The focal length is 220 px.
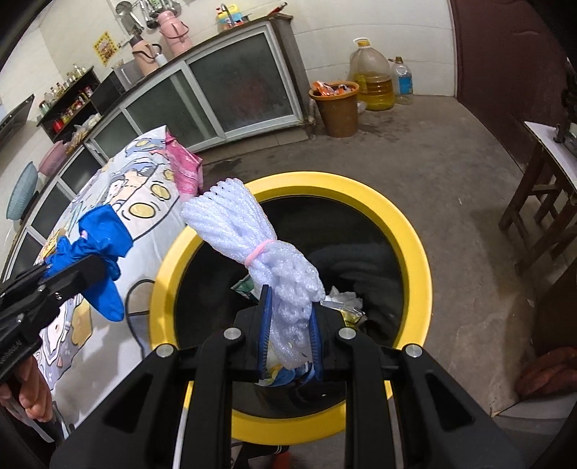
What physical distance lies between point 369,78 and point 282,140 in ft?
2.27

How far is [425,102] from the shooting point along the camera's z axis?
3.756 feet

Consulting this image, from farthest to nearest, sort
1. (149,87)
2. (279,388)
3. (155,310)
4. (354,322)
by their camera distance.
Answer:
1. (149,87)
2. (354,322)
3. (279,388)
4. (155,310)

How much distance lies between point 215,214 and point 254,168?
1.07 m

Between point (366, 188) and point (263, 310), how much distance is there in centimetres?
16.6

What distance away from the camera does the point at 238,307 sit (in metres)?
0.32

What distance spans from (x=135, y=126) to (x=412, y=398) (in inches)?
65.74

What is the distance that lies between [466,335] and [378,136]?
40.05 inches

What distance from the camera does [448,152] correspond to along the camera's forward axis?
2.733 feet

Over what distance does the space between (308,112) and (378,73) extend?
22.23 inches

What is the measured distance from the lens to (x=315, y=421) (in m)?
0.11

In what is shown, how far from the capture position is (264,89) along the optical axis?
3.100ft

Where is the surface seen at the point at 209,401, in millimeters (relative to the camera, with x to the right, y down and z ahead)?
(-22, 47, 46)

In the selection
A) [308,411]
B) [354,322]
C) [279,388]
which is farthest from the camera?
[354,322]

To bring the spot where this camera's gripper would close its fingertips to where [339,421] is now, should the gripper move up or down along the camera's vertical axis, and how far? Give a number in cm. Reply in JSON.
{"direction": "down", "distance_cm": 8.3}

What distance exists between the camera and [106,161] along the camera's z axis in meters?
1.35

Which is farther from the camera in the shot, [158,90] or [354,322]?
[158,90]

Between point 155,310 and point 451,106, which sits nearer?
point 155,310

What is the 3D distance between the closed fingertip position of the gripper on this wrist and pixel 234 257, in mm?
46

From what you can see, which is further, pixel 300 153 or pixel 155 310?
pixel 300 153

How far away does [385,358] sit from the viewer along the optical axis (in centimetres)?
6.7

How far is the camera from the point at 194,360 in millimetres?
68

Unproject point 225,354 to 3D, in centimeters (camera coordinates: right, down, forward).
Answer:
(-2.2, 4.1, 6.7)

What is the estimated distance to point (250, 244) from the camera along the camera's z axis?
0.465 ft

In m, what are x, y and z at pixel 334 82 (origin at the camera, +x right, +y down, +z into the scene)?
(0.260, -0.857, 1.020)

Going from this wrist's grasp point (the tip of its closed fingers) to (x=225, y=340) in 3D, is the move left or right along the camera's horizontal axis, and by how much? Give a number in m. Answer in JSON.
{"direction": "left", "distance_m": 0.024}

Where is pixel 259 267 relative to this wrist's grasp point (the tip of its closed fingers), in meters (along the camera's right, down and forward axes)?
(-0.019, -0.016, 0.003)
